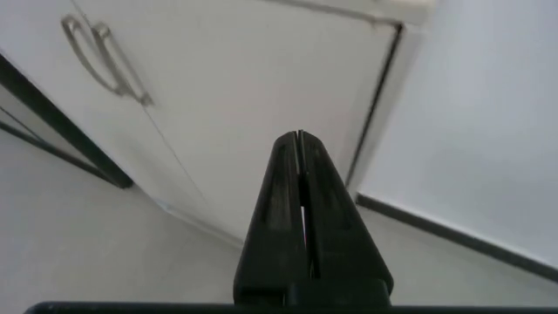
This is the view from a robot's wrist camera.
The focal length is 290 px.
Prompt: Report the depth value at the pale floor at (105, 253).
Response: 91 centimeters

Prompt: Tell me how far into the scene pixel (173, 245) sits, measured from the camera.
Response: 90 centimeters

Prompt: Range to pixel (148, 262)?
Response: 88 centimeters

Prompt: Straight-line distance, pixel (167, 254) to the pale floor at (105, 253)?
Response: 21 centimeters

Prompt: Guess how far pixel (512, 297) is from the lens.
Response: 79 centimeters

